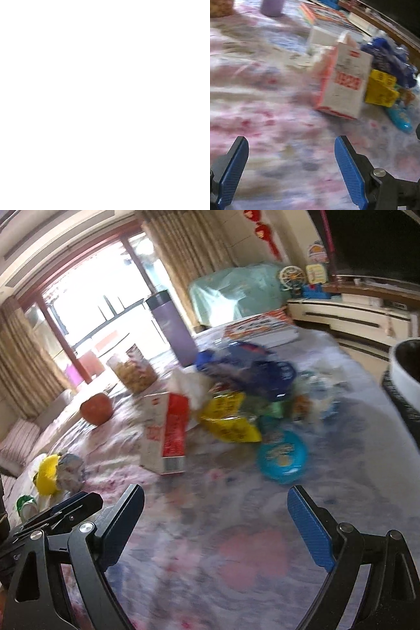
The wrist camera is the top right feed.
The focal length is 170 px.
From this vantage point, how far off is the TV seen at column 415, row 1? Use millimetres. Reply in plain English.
In this image, the depth of the TV seen at column 415, row 1 is roughly 1187 mm.
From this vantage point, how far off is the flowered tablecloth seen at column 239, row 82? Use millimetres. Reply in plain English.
In this image, the depth of the flowered tablecloth seen at column 239, row 82 is roughly 203 mm.
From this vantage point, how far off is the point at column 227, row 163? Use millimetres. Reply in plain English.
In this image, the depth of the point at column 227, row 163 is roughly 80 mm.
